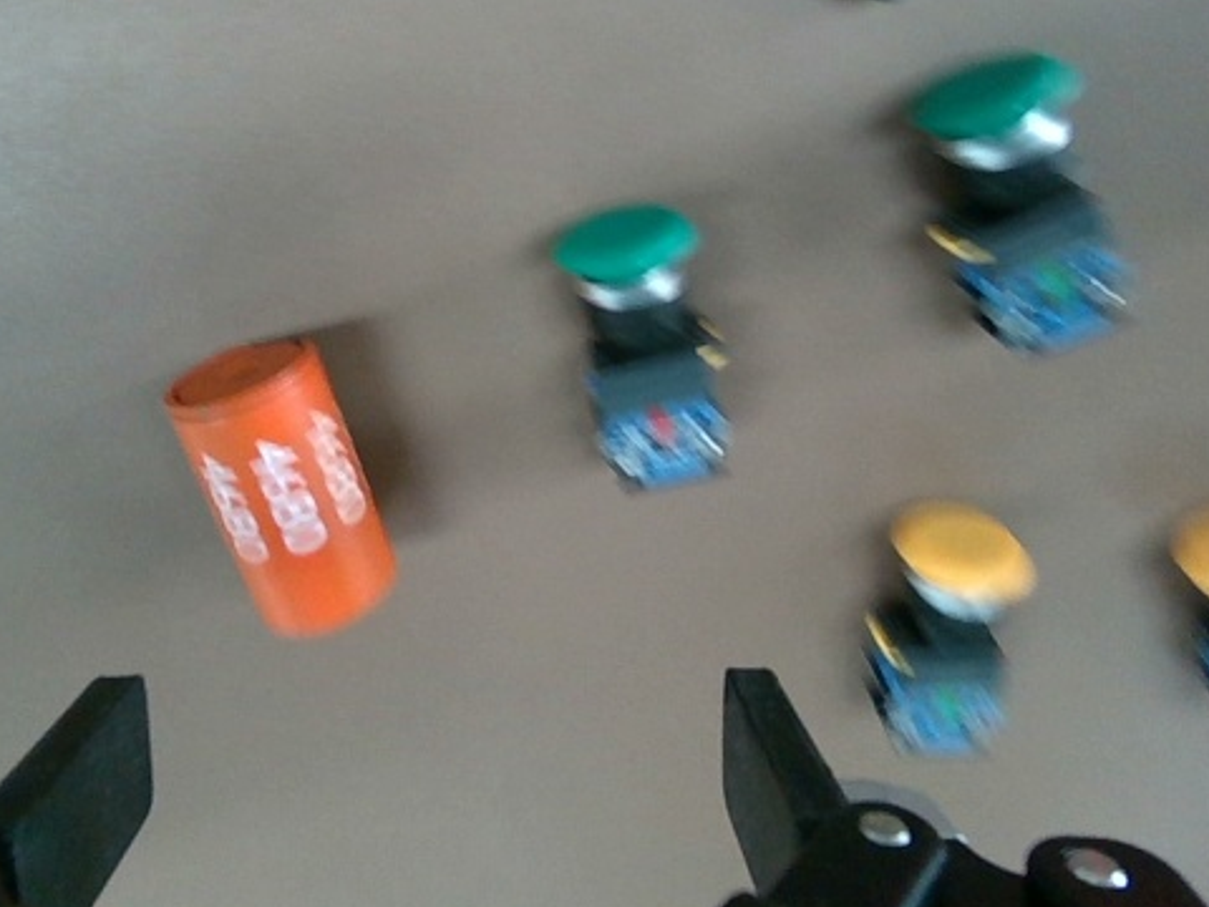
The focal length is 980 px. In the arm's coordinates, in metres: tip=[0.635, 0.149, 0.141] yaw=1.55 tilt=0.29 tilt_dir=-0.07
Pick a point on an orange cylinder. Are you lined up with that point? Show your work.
Orange cylinder: at (283, 484)
Spot straight below the gripper: (476, 346)
Error right in the picture ≈ -0.054 m
Error up in the picture ≈ -0.023 m
Picture right, in the arm's axes = (cos(yaw), sin(yaw)) = (cos(1.55), sin(1.55)) = (0.021, 1.000)
Picture up, in the arm's axes = (-sin(yaw), cos(yaw)) = (-1.000, 0.021)
Move = error right × picture right + error up × picture up = -0.054 × (0.021, 1.000) + (-0.023) × (-1.000, 0.021) = (0.022, -0.054) m
New position = tip + move = (0.635, 0.149) + (0.022, -0.054) = (0.657, 0.095) m
Distance to move = √(0.022² + (-0.054)²) = 0.058 m
Lined up (within 0.02 m)? 0.058 ≥ 0.02, so no
